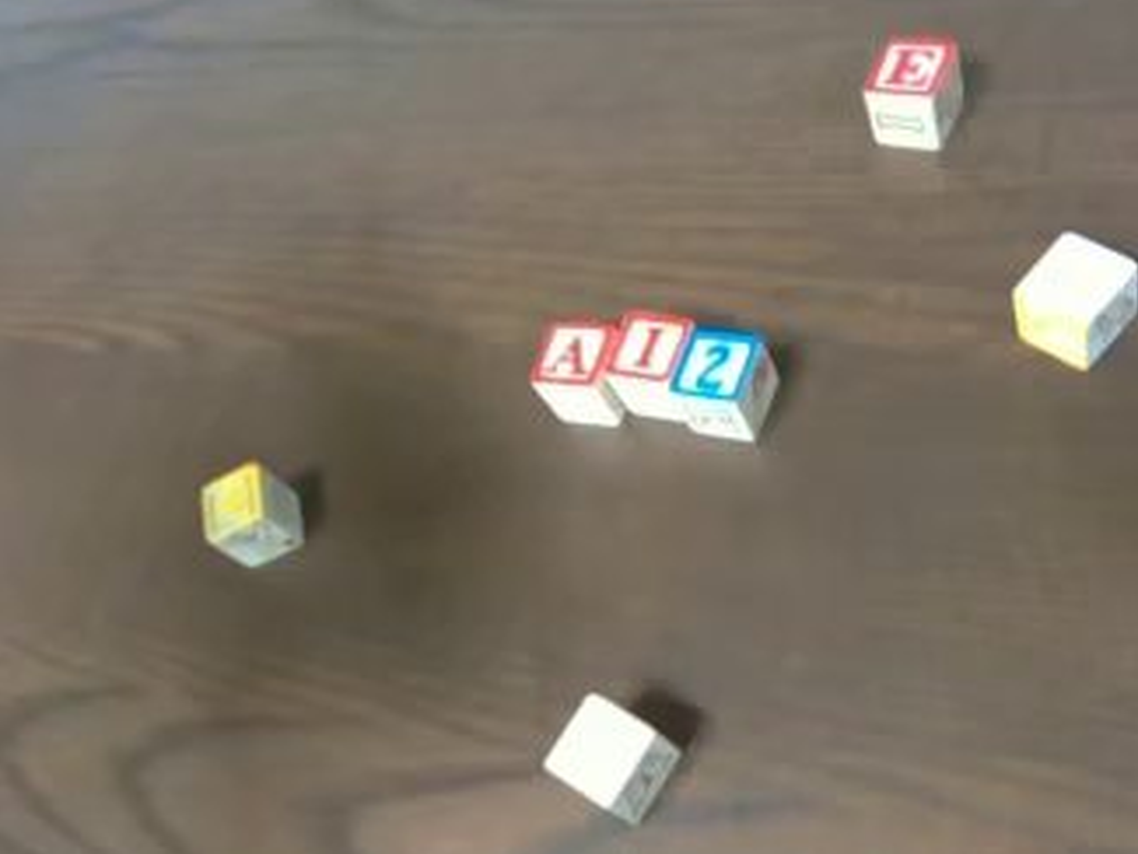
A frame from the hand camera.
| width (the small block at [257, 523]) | 0.042 m |
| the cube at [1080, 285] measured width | 0.038 m |
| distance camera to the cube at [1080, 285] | 0.390 m |
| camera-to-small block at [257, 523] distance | 0.488 m |
